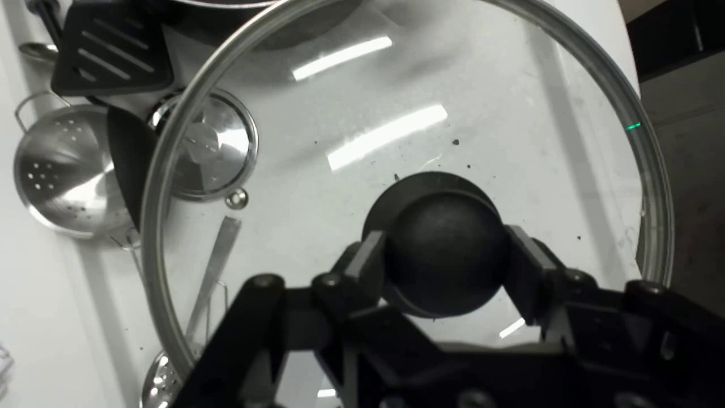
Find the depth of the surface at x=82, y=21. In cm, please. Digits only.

34.2

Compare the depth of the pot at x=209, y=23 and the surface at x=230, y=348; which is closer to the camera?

surface at x=230, y=348

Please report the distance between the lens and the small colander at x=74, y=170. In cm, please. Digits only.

34.0

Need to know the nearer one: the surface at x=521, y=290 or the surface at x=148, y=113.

surface at x=521, y=290

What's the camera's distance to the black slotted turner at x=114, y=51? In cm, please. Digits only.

34.2

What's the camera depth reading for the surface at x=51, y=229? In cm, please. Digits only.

34.5

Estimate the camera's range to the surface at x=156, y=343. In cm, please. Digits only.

37.2

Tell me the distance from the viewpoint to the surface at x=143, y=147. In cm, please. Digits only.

33.7

